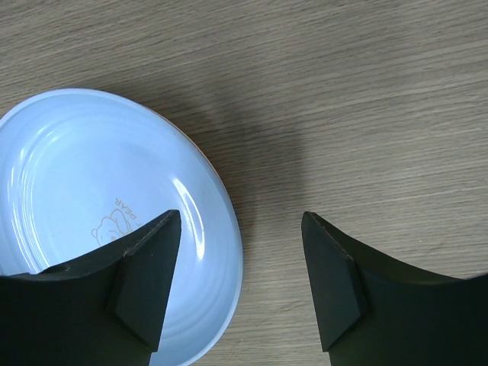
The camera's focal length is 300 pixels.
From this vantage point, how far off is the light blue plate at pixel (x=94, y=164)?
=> 20.3 cm, roughly.
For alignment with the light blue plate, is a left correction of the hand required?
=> yes
